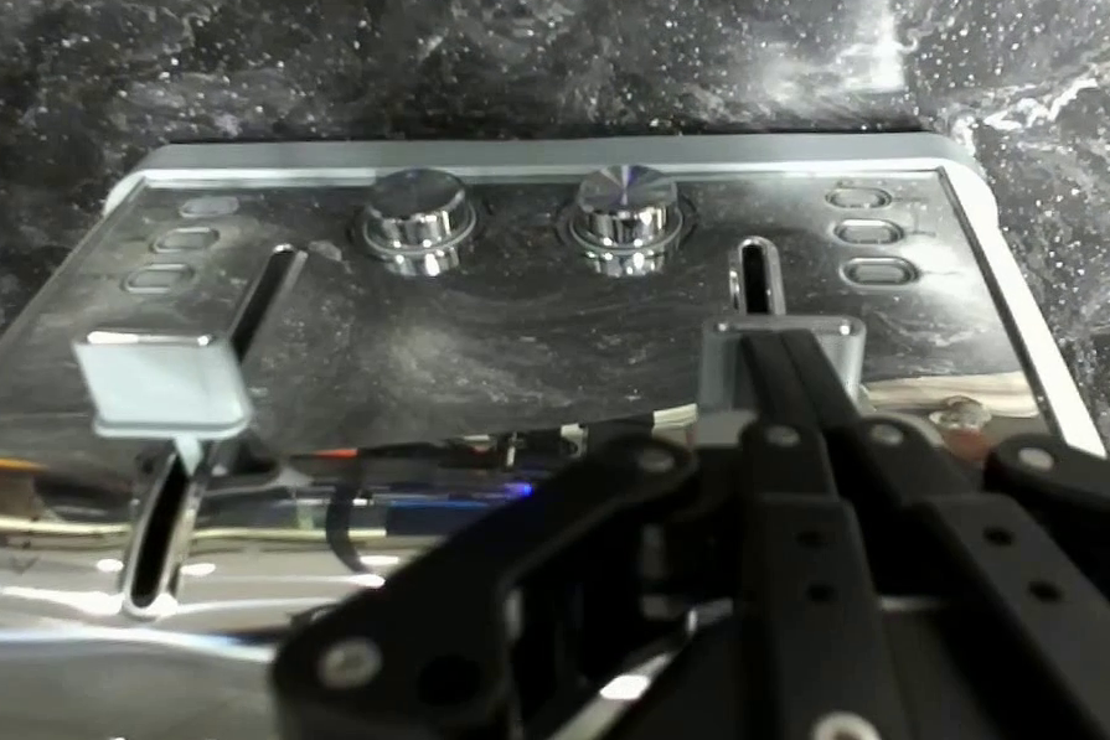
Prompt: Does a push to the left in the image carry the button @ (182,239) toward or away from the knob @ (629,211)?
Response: away from

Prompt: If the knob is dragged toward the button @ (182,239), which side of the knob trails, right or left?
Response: right

